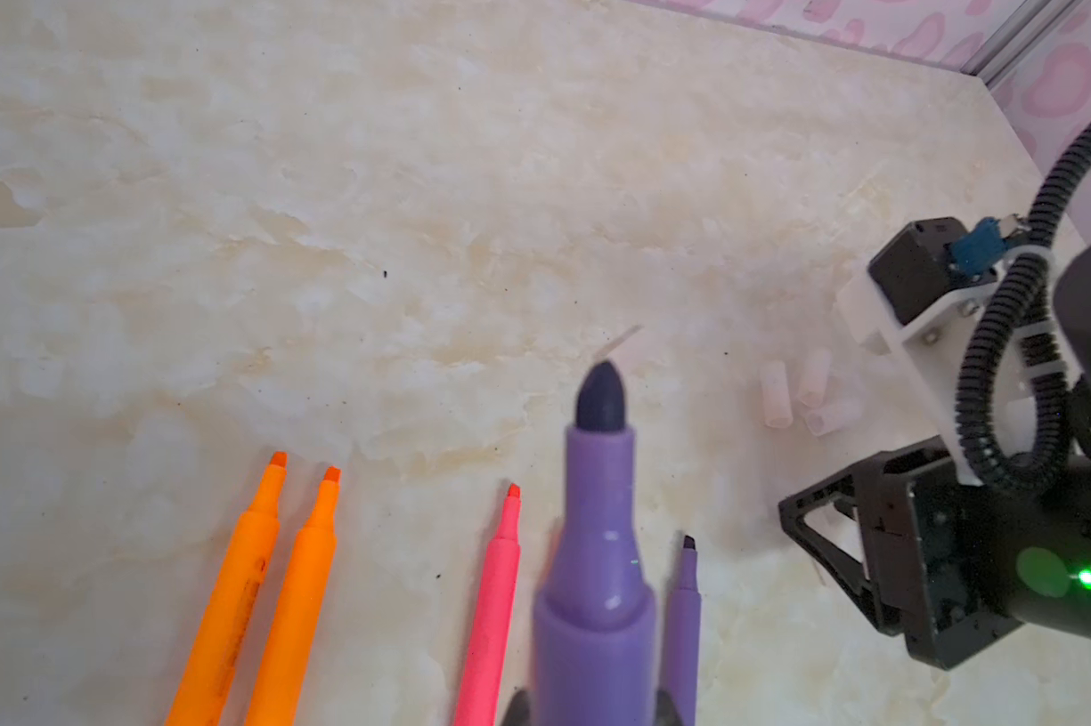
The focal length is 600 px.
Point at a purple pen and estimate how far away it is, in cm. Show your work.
Location: (594, 609)
Endpoints: (533, 639), (655, 641)
Apparent size = √((655 − 533)² + (641 − 639)²) = 122 px
Real size ≈ 1.3 cm
Distance = focal length × real size / apparent size = 600 × 1.3 / 122 = 6.4 cm
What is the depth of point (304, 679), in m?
0.22
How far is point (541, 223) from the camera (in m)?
0.36
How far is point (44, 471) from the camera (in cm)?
22.1
